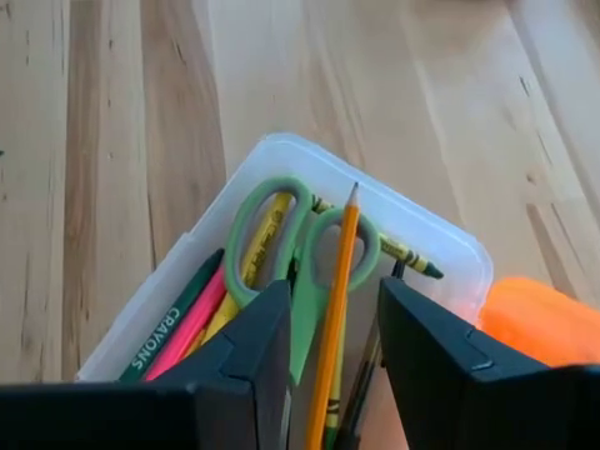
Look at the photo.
To widen the gap between the teal pencil at (138, 368) and the orange pencil at (338, 301) by nudging only the orange pencil at (338, 301), which side of the orange pencil at (338, 301) do you touch, right or left, in the camera's view? -> Left
Starting your eye at the orange pencil at (338, 301) in the image and moving it to the pink marker at (201, 311), does your gaze move left or right? -> Left
